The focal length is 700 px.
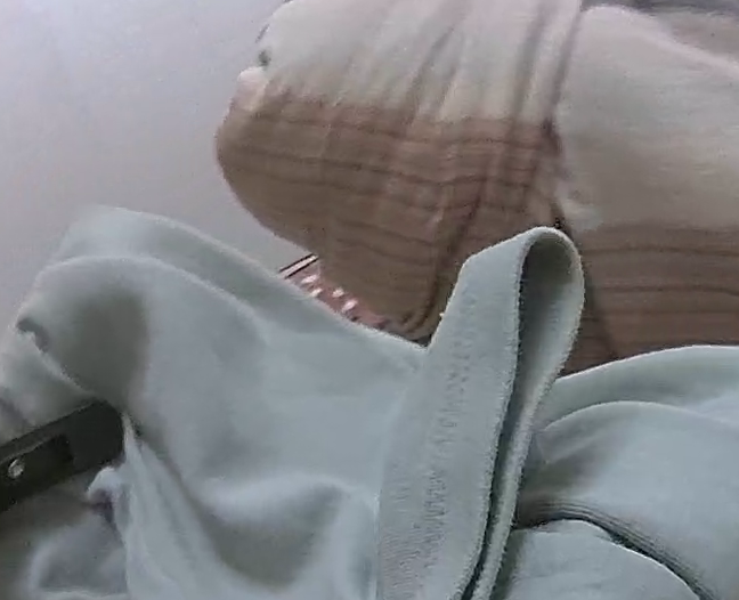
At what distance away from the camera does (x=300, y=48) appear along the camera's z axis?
15.40 inches

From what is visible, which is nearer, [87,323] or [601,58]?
[87,323]

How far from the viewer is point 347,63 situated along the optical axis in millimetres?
380

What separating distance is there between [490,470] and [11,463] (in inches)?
6.66

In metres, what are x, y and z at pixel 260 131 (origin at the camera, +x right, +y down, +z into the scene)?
(-0.064, -0.100, 0.401)

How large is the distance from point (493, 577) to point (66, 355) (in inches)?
7.21

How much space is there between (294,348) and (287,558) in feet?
0.213

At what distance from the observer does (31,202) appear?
179.4cm

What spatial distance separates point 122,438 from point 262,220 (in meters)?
0.253

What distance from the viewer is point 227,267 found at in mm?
228

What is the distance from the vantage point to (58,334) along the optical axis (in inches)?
8.83

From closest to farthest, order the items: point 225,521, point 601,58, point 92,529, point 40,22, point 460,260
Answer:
point 225,521 < point 92,529 < point 601,58 < point 460,260 < point 40,22

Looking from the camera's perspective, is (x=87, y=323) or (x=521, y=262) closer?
(x=521, y=262)

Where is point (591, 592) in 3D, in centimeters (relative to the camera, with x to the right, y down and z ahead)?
(2.8, 3.7, 8.1)

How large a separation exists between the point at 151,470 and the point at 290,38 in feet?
0.931

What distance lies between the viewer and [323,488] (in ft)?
0.539

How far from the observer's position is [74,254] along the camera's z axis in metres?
0.243

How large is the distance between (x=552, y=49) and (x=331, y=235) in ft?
0.545

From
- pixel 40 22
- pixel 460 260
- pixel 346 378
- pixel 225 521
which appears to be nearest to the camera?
pixel 225 521

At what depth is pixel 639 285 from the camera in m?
0.357

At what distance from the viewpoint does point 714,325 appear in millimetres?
338

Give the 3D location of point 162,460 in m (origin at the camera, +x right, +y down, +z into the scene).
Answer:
(-0.063, 0.045, 0.201)

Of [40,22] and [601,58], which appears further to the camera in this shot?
[40,22]
